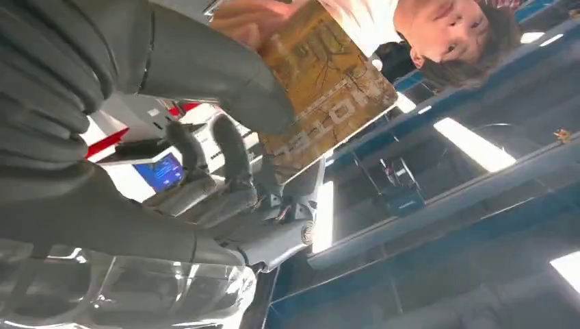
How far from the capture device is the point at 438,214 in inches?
97.30
